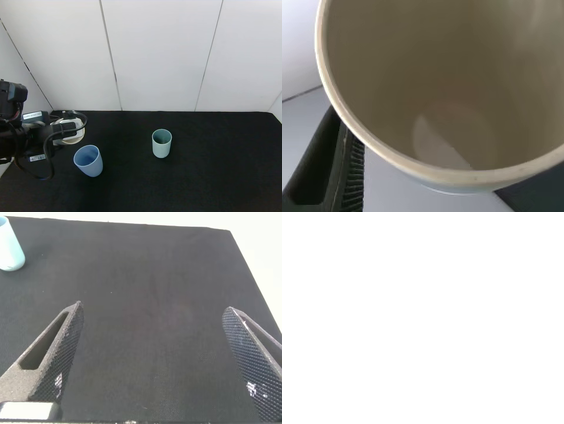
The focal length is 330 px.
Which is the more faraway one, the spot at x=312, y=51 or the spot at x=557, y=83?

The spot at x=312, y=51

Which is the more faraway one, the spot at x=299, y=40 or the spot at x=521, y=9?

The spot at x=299, y=40

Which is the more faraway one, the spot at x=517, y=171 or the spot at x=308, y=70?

The spot at x=308, y=70

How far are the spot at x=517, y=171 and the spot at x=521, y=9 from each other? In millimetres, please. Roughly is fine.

74 mm

